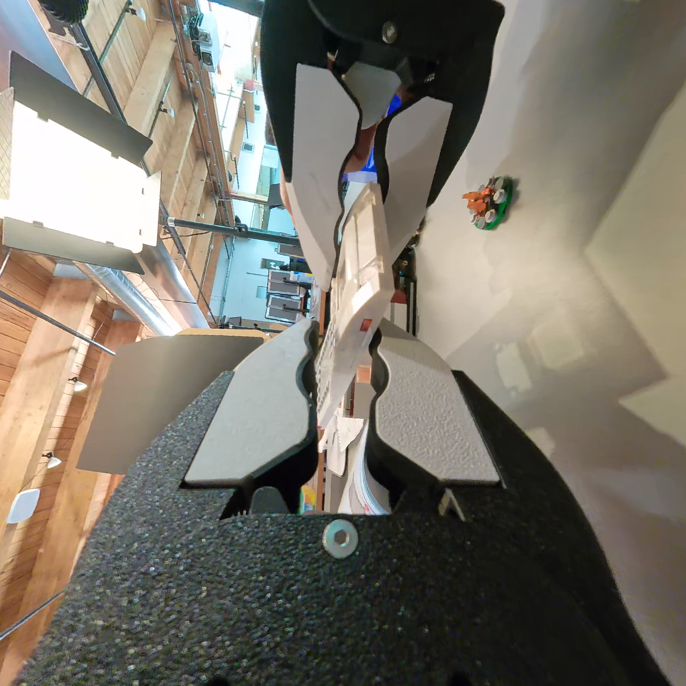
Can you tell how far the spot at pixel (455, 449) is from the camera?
6.9 centimeters.
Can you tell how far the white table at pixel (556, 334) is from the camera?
13.7 centimeters.
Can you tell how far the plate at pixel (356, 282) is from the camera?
10.8 centimeters.
